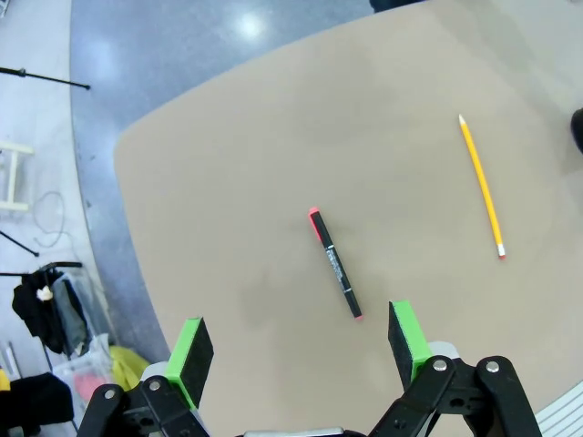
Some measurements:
> Give an estimate of the distance between the spot at pixel (391, 143) and the yellow pencil at (482, 187).
1: 5 in
2: 2 in
3: 20 in
4: 10 in
1
> Could you estimate how far the yellow pencil at (482, 187) is from the camera?
1: 21 in
2: 14 in
2
> what depth is the spot at pixel (126, 70) at
1: 63 in
2: 31 in
1
> Tell me the distance from the camera to the spot at pixel (347, 300).
1: 9 in
2: 4 in
3: 6 in
4: 14 in
4
> If I'm looking through this camera, how far away is the spot at pixel (369, 257)?
1: 15 in
2: 29 in
3: 7 in
1
> What's the straight distance from the spot at pixel (369, 257) over to the spot at pixel (117, 228)?
1: 32 in
2: 59 in
3: 17 in
4: 9 in
2
> What depth does the camera see the spot at pixel (117, 228) at?
1: 13 in
2: 27 in
3: 6 in
4: 59 in
4
> distance from camera to the spot at pixel (373, 219)?
1: 7 in
2: 15 in
3: 31 in
4: 3 in
2
